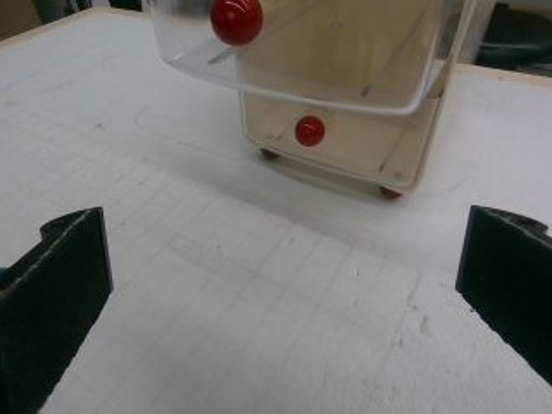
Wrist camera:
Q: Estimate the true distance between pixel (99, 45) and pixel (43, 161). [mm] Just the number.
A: 265
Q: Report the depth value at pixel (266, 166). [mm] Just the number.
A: 280
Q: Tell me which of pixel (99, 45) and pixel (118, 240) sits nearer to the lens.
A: pixel (118, 240)
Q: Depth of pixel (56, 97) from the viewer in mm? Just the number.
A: 375
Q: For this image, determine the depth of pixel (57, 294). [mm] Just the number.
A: 66
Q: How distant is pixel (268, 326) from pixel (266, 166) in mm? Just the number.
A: 129
